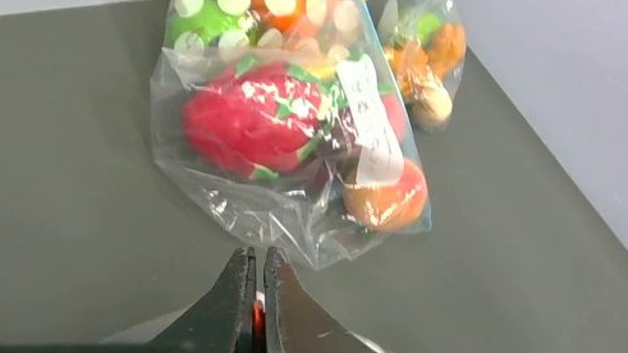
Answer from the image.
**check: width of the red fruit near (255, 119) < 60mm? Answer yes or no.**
No

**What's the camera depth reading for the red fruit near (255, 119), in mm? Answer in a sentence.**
In camera coordinates, the red fruit near (255, 119) has a depth of 390mm.

